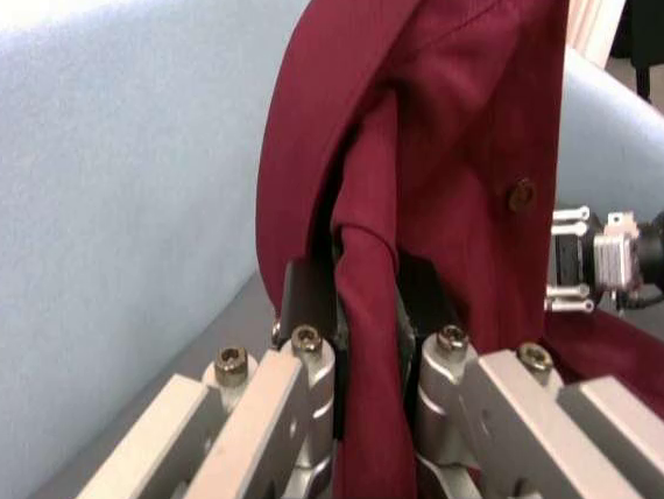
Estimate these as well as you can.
Q: How much distance lies between the spot at pixel (340, 142) and the spot at pixel (390, 372), point to point (cm)? Roughly is fine.
A: About 6 centimeters
Q: Depth of the spot at pixel (142, 213) from the viewer (cm)? Roughly is fine.
A: About 47 centimeters
Q: Measure how far the spot at pixel (545, 30) and the spot at pixel (142, 213) are from each other. In cm, please. Roughly is fine.
A: About 46 centimeters
Q: Let me know the depth of the spot at pixel (390, 372). In cm, please. Roughly is fine.
A: About 10 centimeters
Q: Depth reading at the spot at pixel (545, 30) (cm)? Roughly is fine.
A: About 13 centimeters
Q: Which one is deeper in the image, the spot at pixel (320, 412) or the spot at pixel (57, 75)?
A: The spot at pixel (57, 75)
Q: Any idea how far the spot at pixel (320, 412) is from the spot at pixel (57, 75) (cm)? Roughly is fine.
A: About 41 centimeters
Q: How far back from the lens is the spot at pixel (340, 142) (cm)? Roughly is fine.
A: About 12 centimeters
